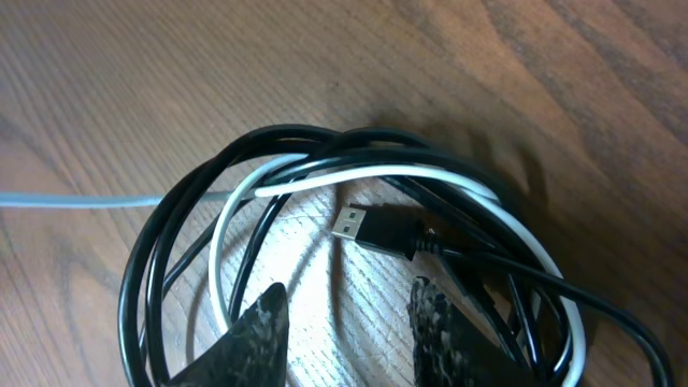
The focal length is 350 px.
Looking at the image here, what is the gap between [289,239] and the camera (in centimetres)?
15.2

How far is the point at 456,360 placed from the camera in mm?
61

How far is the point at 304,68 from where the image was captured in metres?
0.149

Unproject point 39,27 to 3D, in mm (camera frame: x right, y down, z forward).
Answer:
(-185, -101, 212)

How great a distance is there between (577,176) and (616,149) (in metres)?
0.014

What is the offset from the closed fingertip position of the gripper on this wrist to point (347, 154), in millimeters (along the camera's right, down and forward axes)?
(3, -47, 20)

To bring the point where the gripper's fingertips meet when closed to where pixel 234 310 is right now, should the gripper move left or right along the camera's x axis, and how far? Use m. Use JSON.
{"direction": "left", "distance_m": 0.044}

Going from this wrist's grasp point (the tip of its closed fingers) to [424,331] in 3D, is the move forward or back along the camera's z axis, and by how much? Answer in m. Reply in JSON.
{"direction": "back", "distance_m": 0.022}

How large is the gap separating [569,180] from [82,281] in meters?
0.249

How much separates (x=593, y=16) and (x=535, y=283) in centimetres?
8.8

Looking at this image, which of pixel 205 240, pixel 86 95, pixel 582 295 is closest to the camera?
pixel 582 295

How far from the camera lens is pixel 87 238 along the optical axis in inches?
7.84

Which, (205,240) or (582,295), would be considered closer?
(582,295)

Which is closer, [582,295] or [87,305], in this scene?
[582,295]

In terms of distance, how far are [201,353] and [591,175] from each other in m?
0.182

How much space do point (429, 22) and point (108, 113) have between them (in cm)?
17.5

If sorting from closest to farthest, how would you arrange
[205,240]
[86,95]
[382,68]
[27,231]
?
[382,68]
[205,240]
[86,95]
[27,231]

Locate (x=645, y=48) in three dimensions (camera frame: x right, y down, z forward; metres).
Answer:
(0.095, -0.044, 0.108)

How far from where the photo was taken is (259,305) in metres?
0.084

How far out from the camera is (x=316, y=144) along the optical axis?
0.410ft

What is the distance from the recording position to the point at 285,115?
6.00 inches

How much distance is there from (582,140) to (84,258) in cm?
25.0

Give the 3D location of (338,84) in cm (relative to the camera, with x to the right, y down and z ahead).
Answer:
(-0.1, -4.4, 14.4)

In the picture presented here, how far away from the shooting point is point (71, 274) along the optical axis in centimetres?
20.5

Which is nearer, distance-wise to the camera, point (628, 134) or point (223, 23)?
point (628, 134)

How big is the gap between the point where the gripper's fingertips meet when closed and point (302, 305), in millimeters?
60

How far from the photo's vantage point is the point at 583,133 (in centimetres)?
11.4
